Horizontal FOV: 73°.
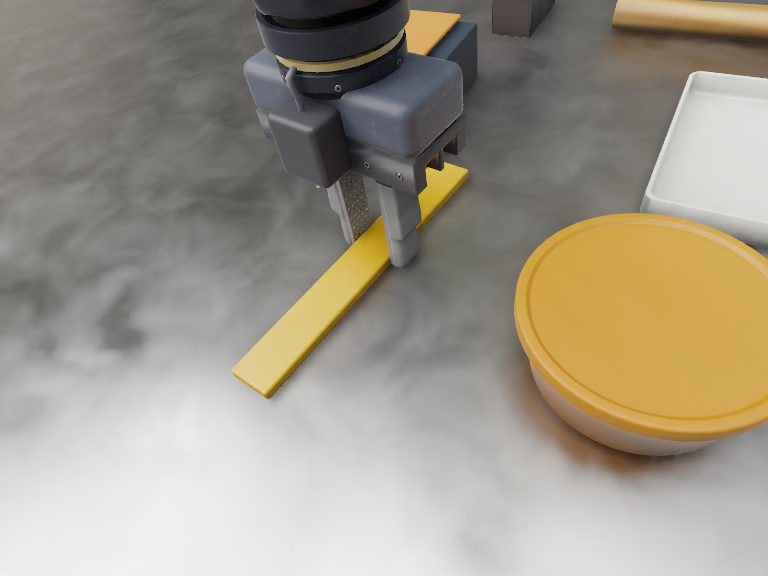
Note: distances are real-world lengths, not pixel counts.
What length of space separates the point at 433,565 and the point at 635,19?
19.39 inches

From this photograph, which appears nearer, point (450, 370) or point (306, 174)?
point (306, 174)

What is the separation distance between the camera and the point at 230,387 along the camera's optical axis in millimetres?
301

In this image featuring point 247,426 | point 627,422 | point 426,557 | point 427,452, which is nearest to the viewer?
point 627,422

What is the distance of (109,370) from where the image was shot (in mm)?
322

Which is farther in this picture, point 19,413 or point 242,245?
point 242,245

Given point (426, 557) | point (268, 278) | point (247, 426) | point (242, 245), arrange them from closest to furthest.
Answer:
point (426, 557) → point (247, 426) → point (268, 278) → point (242, 245)

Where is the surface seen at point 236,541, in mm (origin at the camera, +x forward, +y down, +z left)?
(245, 120, 70)

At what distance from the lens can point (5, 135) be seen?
1.768 ft

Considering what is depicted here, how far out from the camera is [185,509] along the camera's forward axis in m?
0.259

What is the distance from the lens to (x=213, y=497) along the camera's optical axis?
26.1 centimetres

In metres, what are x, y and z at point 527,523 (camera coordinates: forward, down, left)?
(0.232, 0.106, -0.065)

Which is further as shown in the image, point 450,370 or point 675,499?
point 450,370

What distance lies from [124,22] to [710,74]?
2.291ft

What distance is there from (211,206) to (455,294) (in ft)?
0.706

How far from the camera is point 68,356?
1.095 ft

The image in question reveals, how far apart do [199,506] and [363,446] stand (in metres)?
0.087

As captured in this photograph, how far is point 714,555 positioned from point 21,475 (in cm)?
34.4

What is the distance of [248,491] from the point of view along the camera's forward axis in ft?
0.853

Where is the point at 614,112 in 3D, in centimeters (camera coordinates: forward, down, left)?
(41.6, -14.1, -18.6)

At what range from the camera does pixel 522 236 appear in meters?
0.344

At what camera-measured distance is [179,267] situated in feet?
1.222

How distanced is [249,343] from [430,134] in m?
0.169
